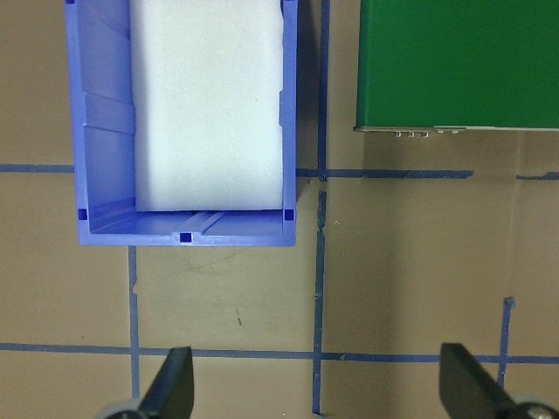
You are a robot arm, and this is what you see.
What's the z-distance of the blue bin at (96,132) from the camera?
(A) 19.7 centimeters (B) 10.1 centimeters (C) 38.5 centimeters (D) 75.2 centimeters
(C)
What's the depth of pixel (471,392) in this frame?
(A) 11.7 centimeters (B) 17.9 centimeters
(A)
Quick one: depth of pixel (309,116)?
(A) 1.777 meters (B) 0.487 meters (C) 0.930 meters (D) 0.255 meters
(B)
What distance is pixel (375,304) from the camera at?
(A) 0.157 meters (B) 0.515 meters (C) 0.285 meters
(B)
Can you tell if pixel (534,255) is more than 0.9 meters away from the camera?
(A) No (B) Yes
(A)
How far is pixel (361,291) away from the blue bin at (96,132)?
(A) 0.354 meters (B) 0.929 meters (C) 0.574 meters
(A)
